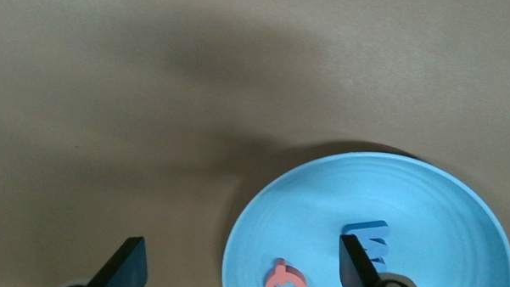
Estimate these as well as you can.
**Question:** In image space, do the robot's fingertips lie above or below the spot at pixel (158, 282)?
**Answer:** above

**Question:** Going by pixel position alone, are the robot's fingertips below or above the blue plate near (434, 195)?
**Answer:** below

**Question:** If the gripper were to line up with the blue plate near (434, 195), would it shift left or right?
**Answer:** right

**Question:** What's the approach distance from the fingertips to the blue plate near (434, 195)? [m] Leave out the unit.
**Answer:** 0.060

